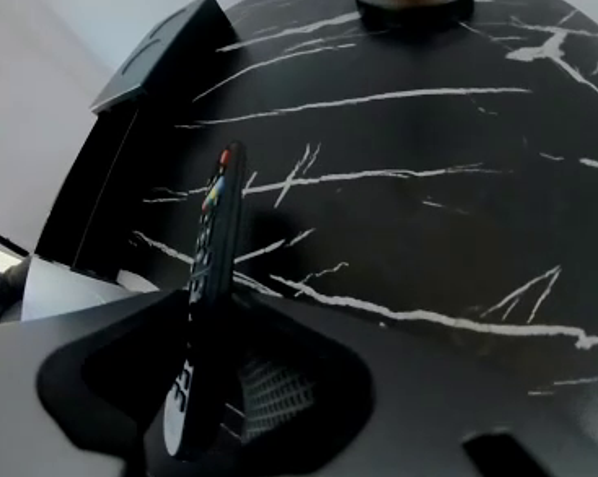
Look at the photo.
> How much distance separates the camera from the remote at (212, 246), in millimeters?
approximately 107mm
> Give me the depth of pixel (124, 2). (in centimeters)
approximately 34.8cm
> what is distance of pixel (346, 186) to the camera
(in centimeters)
approximately 15.7cm
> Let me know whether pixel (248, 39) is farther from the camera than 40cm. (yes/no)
no
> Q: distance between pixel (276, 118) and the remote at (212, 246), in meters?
approximately 0.141m
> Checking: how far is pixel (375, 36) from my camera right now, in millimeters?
approximately 192mm
